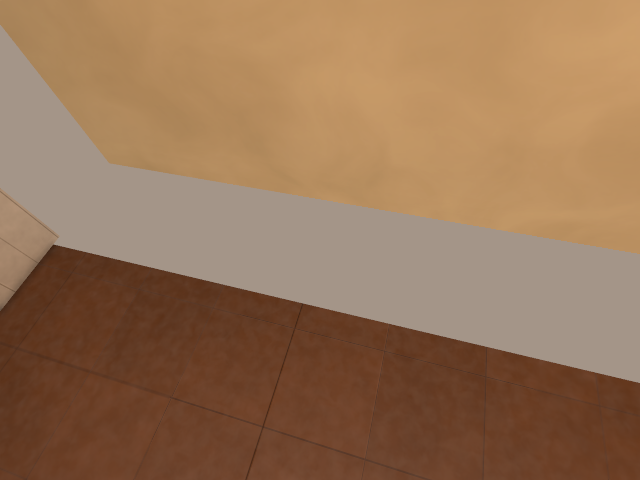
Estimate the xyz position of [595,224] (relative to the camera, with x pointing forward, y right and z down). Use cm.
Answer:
(140.5, 109.6, -6.2)

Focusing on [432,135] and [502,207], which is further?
[502,207]

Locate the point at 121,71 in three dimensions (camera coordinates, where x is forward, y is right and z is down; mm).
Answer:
(1417, -797, -676)

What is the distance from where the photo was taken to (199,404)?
4.182ft

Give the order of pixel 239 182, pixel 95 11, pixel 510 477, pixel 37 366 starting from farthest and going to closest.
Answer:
pixel 239 182 → pixel 37 366 → pixel 95 11 → pixel 510 477

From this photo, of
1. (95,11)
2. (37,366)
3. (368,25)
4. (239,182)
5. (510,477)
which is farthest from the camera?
(239,182)

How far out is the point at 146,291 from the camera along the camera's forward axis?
1543 mm

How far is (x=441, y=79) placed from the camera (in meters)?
1.089

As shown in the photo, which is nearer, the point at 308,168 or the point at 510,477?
the point at 510,477

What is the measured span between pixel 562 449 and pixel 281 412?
3.008ft

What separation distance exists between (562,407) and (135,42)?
6.447 feet

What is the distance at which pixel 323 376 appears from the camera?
1.297 m

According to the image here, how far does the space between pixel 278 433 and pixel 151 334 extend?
2.133 ft

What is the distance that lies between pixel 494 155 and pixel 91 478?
176.8cm

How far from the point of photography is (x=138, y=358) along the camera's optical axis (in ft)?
4.537

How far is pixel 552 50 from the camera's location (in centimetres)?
94.3

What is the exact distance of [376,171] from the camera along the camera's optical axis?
4.893ft

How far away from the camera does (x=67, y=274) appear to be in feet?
5.318

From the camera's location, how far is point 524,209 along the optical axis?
144.1cm

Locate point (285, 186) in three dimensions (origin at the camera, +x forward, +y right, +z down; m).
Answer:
(1.747, -0.171, -0.265)

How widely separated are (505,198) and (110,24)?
5.288 feet

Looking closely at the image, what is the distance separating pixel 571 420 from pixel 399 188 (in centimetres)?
102.3

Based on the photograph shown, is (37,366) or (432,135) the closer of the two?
(432,135)
